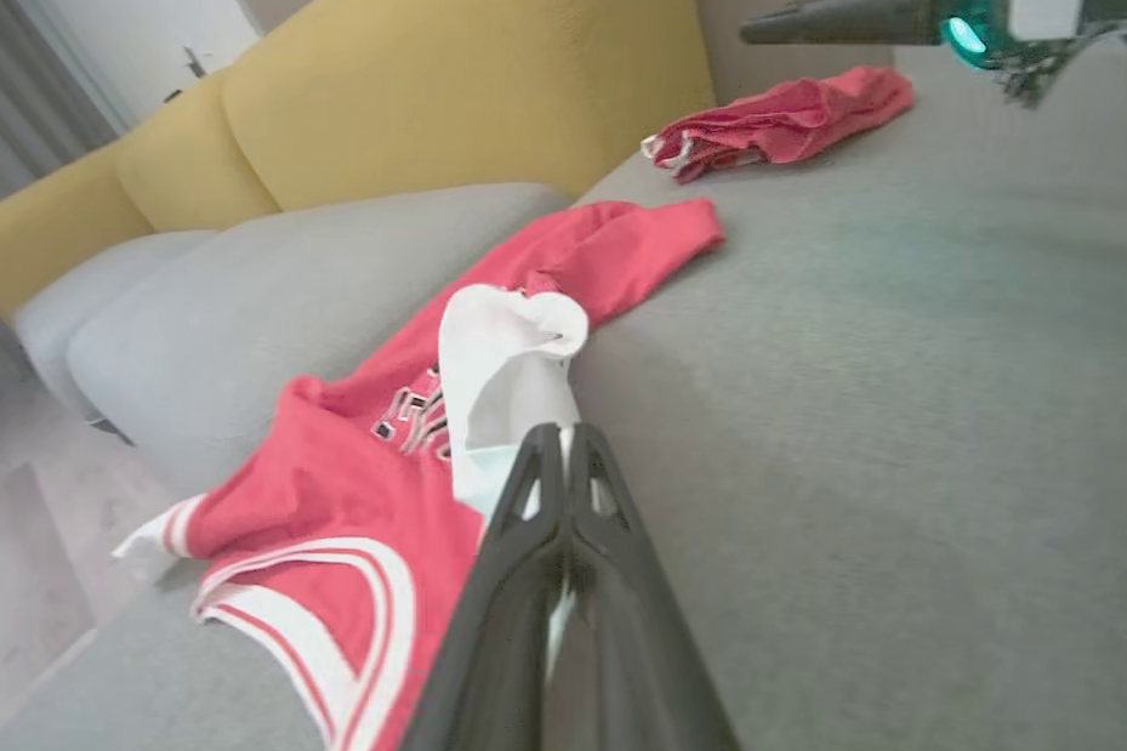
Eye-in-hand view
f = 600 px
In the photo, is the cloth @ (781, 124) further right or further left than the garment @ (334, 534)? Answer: Right.
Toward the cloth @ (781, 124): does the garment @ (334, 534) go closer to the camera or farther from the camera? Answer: Farther.
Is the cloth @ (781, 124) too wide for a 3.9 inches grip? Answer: No.
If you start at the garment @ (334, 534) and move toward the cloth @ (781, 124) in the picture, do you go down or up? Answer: Up.
